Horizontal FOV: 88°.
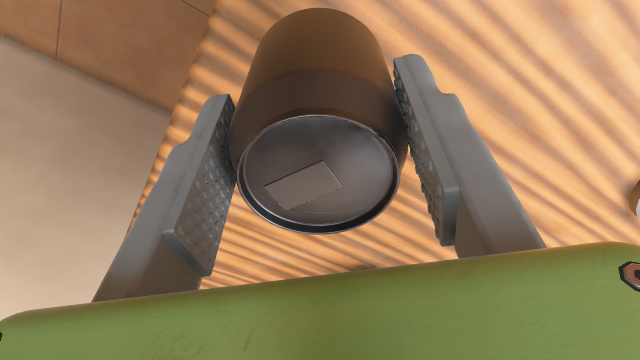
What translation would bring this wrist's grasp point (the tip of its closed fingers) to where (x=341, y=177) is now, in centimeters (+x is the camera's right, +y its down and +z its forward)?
(1.0, 3.6, -2.8)

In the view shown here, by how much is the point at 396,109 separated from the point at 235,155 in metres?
0.06

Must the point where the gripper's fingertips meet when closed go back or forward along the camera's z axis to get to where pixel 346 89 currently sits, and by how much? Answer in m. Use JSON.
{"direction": "back", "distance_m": 0.041}

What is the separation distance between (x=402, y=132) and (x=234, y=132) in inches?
2.21

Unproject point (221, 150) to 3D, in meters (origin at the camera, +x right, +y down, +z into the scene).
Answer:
(-0.035, -0.010, 0.118)

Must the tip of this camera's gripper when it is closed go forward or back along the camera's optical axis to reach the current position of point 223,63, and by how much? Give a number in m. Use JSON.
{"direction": "forward", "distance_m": 0.080}

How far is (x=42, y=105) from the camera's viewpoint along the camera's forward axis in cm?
84.6

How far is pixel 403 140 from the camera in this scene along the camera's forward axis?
11.3 centimetres

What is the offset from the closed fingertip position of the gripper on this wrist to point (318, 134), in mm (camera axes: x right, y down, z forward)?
(2, 23, -40)

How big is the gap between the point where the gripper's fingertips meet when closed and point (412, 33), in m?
0.10

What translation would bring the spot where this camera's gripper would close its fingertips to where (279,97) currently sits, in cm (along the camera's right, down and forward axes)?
(-1.0, 1.3, -4.1)

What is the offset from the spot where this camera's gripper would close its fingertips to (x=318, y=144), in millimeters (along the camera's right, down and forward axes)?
(2, 26, -37)

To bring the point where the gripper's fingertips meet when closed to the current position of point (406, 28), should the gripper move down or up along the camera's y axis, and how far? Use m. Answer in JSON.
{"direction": "up", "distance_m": 0.056}

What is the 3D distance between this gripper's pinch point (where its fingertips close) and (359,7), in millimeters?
90

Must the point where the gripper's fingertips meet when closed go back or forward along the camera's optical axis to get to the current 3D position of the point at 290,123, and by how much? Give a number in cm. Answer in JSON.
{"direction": "back", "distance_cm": 4.2}

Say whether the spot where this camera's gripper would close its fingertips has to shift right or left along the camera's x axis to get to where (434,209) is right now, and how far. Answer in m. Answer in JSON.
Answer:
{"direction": "right", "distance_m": 0.032}

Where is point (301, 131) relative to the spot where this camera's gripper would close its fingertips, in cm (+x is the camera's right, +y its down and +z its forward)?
(-0.3, 2.3, -4.1)

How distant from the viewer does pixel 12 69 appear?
864 millimetres

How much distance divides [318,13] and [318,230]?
90 millimetres

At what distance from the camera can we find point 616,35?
20.9cm
